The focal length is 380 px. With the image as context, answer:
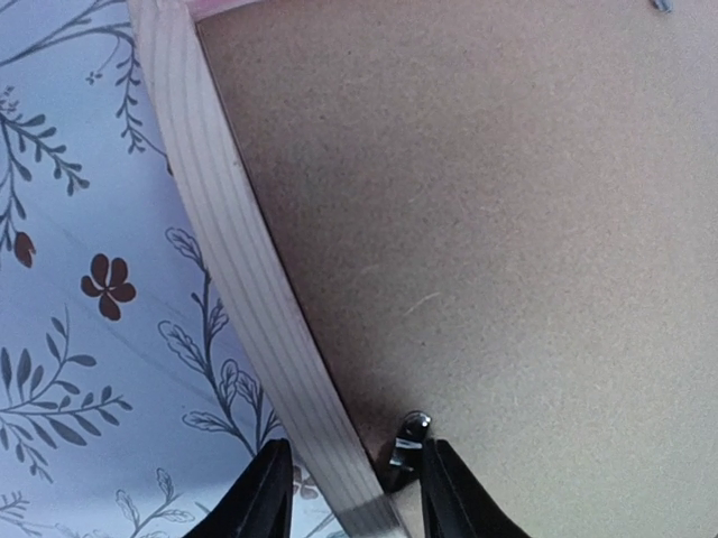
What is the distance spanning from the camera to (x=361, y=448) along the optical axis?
95 millimetres

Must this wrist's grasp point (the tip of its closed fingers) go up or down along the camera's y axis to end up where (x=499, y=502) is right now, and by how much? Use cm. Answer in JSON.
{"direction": "down", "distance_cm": 3.1}

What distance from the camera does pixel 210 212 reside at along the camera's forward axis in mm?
83

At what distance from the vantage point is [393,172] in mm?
94

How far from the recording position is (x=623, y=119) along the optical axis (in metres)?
0.106

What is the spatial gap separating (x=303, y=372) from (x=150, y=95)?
0.258 ft

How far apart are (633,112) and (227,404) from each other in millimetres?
165

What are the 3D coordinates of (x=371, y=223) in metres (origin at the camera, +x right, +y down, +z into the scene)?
(0.004, -0.010, 0.095)

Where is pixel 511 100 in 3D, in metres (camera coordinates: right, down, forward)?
(0.045, -0.047, 0.098)

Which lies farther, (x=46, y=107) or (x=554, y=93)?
(x=554, y=93)

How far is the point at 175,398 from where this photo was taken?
0.304 ft

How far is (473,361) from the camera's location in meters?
0.101

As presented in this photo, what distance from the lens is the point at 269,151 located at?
0.089 meters

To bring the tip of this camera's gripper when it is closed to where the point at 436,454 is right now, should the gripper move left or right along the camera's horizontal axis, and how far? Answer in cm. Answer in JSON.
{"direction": "right", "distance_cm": 1.9}

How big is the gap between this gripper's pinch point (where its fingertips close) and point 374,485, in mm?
12

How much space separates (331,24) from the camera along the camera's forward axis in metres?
0.088

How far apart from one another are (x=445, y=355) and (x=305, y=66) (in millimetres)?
85

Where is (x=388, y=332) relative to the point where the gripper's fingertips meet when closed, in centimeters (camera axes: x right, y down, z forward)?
(0.8, -3.4, 0.4)

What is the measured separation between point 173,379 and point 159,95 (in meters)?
0.073

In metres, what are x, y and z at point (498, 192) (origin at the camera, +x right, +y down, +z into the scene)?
(0.039, -0.020, 0.099)

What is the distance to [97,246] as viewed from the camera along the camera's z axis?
3.38 inches

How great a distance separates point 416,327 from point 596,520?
13.2 centimetres

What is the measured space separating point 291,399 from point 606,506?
0.480 ft
